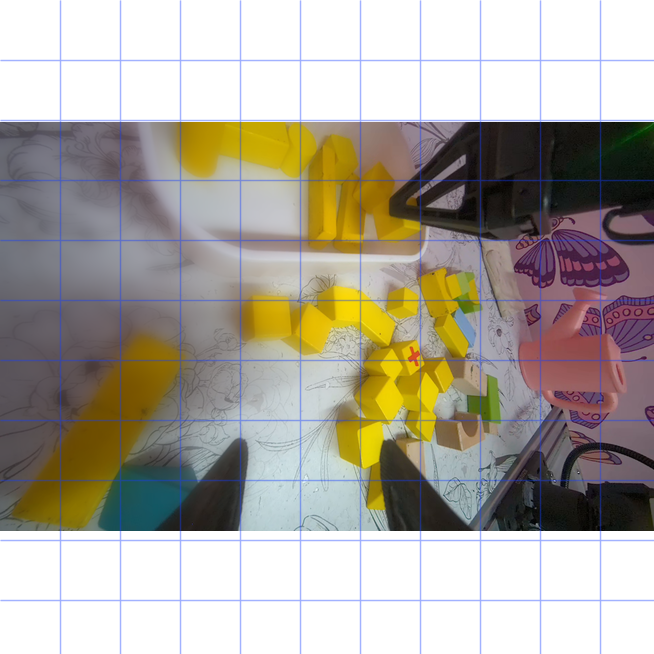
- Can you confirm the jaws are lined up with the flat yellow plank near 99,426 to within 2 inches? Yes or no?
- no
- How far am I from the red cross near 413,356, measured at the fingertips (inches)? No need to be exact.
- roughly 7 inches
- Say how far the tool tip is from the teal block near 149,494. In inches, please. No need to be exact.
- roughly 4 inches
